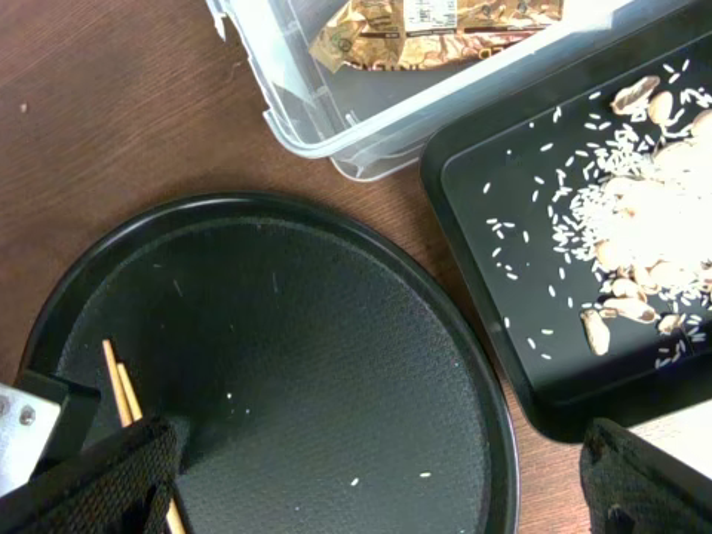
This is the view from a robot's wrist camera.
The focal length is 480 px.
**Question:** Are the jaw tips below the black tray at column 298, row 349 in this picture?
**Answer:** yes

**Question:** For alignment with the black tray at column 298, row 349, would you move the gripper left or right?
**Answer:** left

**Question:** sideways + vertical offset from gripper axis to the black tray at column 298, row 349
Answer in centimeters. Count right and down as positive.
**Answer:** (-5.3, 11.4)

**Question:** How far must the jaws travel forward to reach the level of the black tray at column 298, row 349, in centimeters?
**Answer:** 19.9

